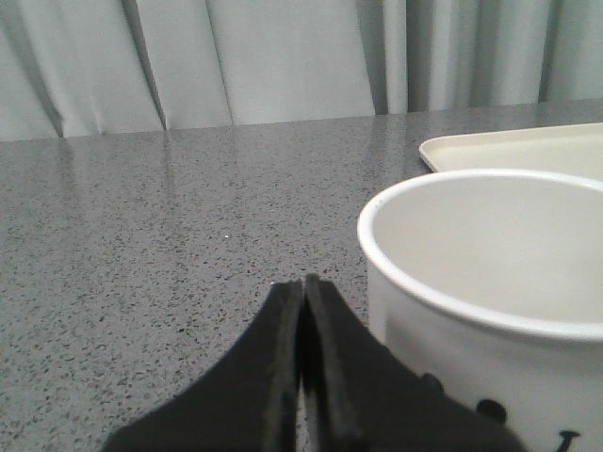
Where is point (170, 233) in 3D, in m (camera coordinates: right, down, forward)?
(-0.096, 0.020, 0.334)

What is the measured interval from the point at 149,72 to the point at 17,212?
258 mm

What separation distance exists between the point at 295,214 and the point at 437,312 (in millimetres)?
246

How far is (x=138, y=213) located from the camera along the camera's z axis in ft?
1.219

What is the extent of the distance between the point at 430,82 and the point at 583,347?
1.791ft

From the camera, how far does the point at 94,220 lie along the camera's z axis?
0.364 meters

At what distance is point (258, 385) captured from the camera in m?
0.071

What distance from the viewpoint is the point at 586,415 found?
104mm

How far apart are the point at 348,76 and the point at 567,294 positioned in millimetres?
459

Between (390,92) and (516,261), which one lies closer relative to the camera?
(516,261)

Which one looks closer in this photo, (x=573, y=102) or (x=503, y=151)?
(x=503, y=151)

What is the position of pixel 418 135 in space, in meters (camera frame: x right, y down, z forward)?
(0.128, -0.077, 0.508)

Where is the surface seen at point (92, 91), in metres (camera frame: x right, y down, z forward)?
(-0.257, -0.139, 0.571)

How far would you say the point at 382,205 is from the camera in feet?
0.507

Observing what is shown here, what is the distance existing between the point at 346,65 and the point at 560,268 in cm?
45.3

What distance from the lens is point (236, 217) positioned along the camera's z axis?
34.9 centimetres

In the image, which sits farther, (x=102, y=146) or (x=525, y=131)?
(x=102, y=146)

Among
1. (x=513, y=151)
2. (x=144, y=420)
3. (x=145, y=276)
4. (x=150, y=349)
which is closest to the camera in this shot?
(x=144, y=420)

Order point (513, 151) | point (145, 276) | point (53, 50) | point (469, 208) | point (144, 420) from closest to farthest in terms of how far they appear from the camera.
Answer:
1. point (144, 420)
2. point (469, 208)
3. point (145, 276)
4. point (513, 151)
5. point (53, 50)

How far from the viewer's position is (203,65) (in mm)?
565

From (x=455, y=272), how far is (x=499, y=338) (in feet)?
0.278

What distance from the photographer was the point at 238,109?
0.593 meters

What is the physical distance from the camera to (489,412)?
111 millimetres
